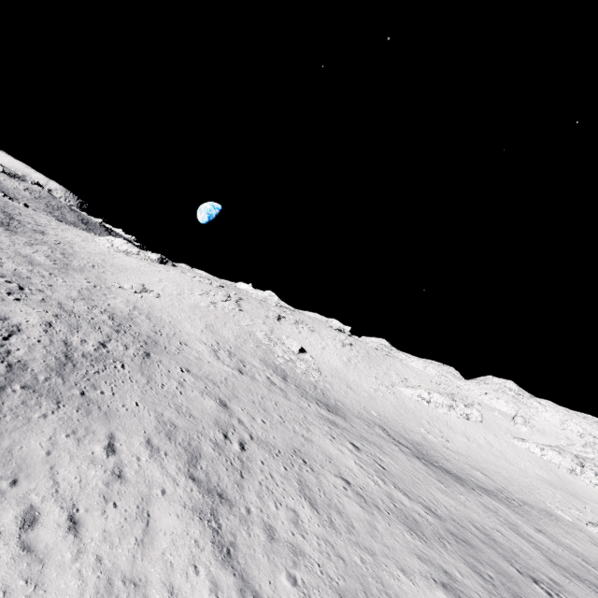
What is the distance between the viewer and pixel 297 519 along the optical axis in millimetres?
12164

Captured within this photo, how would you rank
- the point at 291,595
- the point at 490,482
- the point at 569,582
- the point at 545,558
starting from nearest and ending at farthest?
the point at 291,595 < the point at 569,582 < the point at 545,558 < the point at 490,482

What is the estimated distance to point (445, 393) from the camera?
46.8 meters

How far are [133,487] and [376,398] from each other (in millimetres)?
33888

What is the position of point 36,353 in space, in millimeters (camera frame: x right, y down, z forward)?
(-12635, 2635, 14414)

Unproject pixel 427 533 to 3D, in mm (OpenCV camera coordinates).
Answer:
(6371, 11608, 14828)

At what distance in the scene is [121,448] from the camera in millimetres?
11523

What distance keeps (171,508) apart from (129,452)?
290 centimetres

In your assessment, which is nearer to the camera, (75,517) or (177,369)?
(75,517)

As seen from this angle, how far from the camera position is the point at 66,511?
8.38 m

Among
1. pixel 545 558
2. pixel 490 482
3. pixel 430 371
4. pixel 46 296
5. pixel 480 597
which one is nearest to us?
pixel 480 597

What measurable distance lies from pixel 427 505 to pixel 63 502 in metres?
18.2

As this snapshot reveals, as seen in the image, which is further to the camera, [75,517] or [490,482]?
[490,482]

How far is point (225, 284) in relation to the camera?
199 ft

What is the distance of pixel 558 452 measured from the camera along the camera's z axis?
1544 inches

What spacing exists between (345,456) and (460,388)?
45.3 meters

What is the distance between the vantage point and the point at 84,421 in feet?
38.8

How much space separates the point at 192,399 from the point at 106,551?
9.73 meters

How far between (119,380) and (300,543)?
11.6 m

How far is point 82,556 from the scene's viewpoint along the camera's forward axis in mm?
7531

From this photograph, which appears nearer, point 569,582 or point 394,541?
point 394,541

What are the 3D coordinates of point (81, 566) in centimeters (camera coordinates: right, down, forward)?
(-532, 655, 732)

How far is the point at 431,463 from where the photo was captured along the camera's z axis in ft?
88.1
